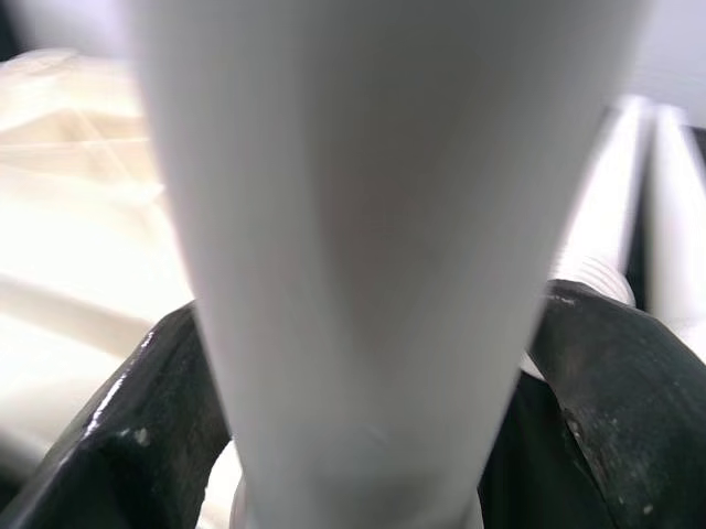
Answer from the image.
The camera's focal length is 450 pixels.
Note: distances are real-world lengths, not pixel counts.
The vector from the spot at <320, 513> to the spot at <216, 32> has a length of 7 cm.
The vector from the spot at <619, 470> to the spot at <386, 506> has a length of 3 cm.
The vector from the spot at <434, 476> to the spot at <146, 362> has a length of 4 cm.
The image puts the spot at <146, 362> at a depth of 6 cm.
